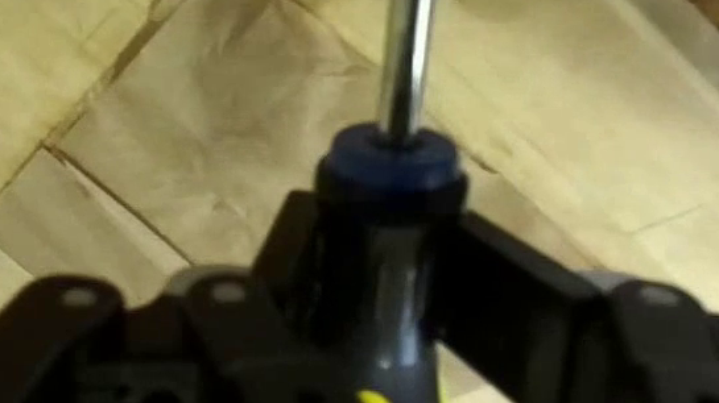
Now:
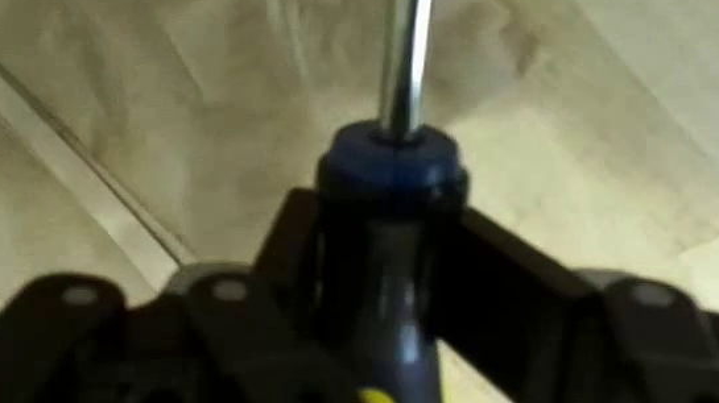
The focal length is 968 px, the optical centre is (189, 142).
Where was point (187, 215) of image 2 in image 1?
hidden
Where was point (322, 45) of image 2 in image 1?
hidden
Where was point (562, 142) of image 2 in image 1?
hidden
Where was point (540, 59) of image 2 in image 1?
hidden
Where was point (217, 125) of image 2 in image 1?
hidden
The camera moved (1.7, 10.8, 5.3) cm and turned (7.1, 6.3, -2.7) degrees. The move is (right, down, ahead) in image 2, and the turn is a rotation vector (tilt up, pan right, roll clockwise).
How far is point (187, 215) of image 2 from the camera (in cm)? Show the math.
Same point in image 1: hidden, so can't triangulate
Estimated depth: about 28.6 cm
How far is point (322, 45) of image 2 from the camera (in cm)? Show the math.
Same point in image 1: hidden, so can't triangulate
Estimated depth: about 23.9 cm
